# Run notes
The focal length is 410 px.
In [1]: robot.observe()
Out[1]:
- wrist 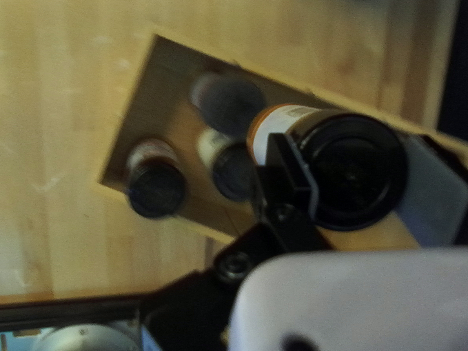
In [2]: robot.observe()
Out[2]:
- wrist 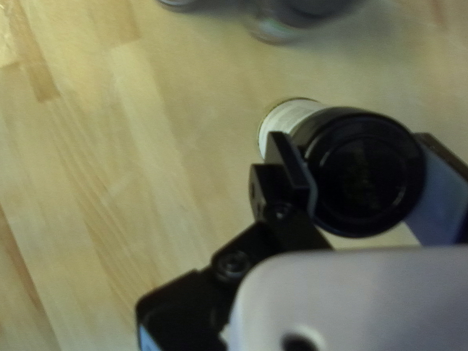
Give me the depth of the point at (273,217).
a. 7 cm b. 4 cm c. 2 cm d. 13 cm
d
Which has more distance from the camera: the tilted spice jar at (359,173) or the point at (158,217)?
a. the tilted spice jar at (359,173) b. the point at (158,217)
b
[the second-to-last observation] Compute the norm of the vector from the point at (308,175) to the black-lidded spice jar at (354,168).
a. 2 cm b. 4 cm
a
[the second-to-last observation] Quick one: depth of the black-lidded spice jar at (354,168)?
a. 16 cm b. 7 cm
a
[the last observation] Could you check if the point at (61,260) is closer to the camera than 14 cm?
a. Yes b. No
b
